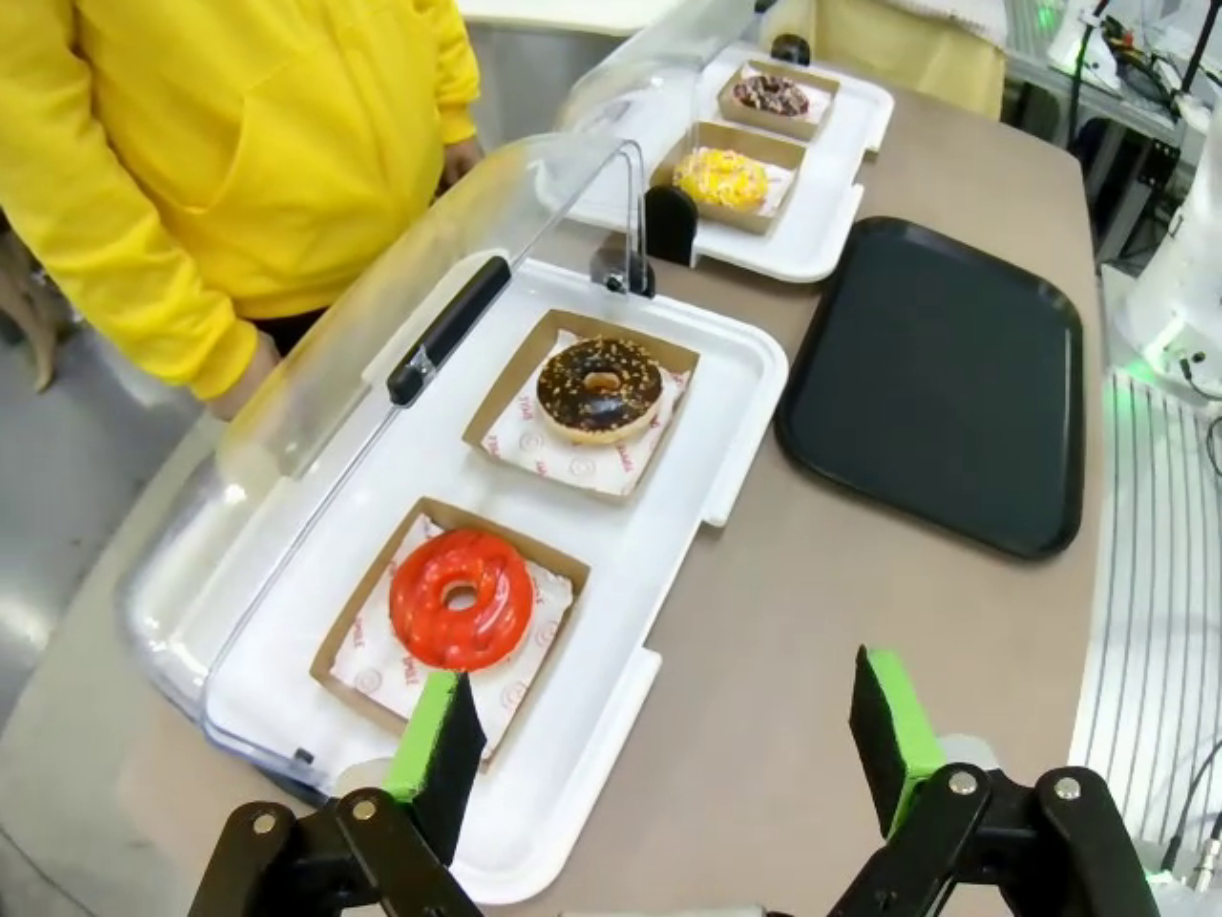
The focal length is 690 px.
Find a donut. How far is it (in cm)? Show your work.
Position in the image: (451, 639)
Edge pixels: (390, 600), (533, 600)
Span in the image = 533 - 390 = 143 px
Real span: about 9.0 cm
Depth = focal length * real span / span in the image = 690 * 9.0 / 143 = 43.4 cm
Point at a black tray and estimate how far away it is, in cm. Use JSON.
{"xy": [930, 400], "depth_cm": 53.6}
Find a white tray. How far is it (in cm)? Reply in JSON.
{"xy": [531, 801], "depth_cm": 37.5}
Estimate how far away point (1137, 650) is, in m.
0.52
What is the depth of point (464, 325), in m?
0.32
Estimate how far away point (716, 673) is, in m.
0.42
